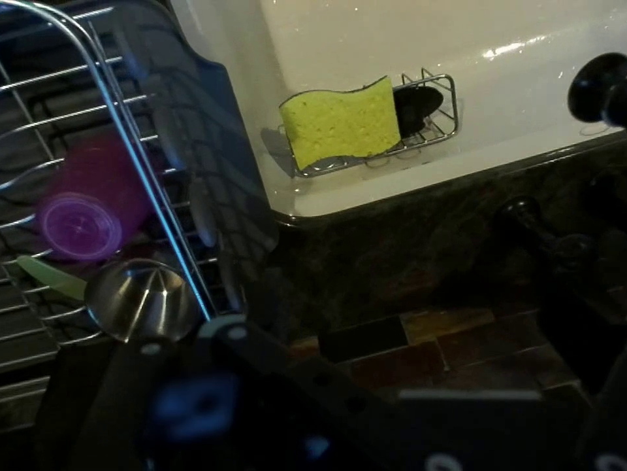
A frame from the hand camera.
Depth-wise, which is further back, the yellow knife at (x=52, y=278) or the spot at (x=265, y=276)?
The spot at (x=265, y=276).
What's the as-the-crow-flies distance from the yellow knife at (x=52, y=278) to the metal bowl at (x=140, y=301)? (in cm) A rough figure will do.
7 centimetres.
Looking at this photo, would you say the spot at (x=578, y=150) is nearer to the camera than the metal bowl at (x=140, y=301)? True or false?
False.
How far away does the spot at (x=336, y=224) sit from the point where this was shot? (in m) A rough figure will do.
0.49 metres.
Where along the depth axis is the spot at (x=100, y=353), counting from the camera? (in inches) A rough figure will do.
17 inches.
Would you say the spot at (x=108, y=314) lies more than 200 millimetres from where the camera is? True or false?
True.
